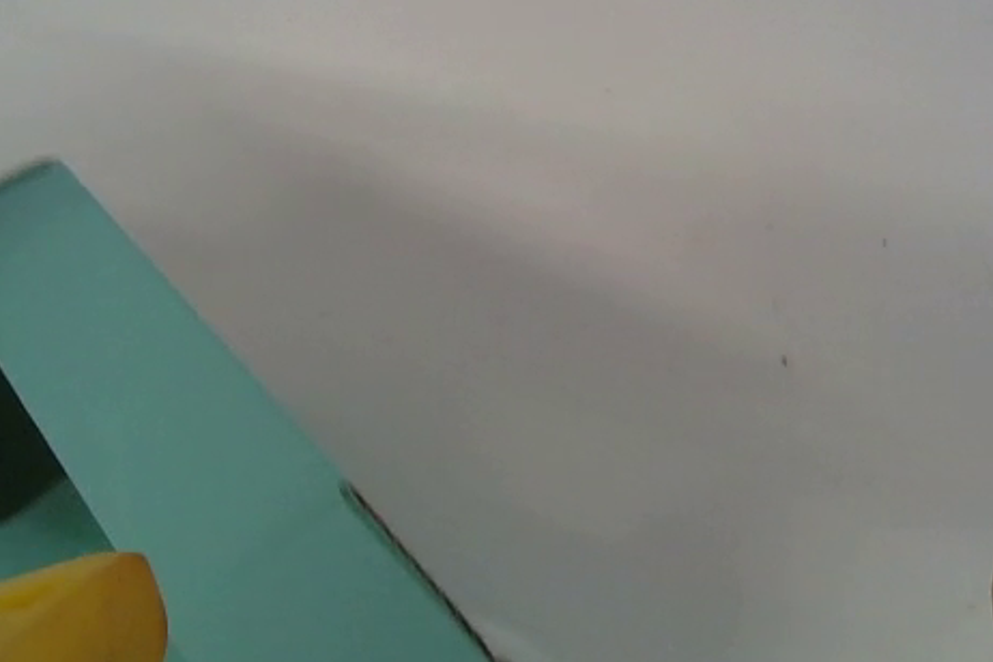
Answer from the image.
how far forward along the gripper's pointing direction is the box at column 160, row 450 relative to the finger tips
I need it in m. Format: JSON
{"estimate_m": 0.065}
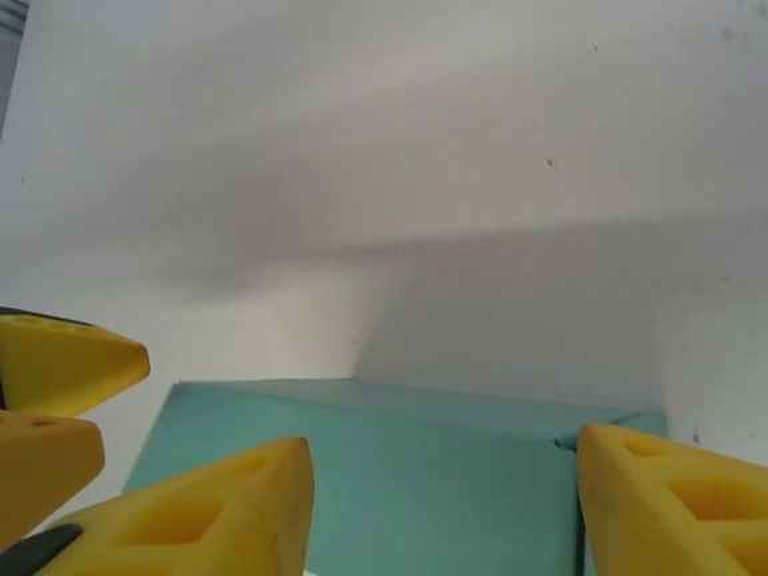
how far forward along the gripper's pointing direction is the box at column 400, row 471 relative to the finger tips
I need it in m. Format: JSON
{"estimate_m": 0.032}
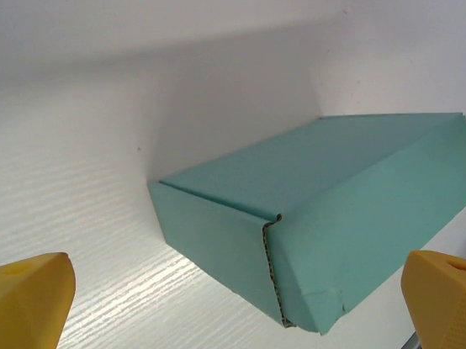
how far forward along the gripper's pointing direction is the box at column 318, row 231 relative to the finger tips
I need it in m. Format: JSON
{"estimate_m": 0.020}
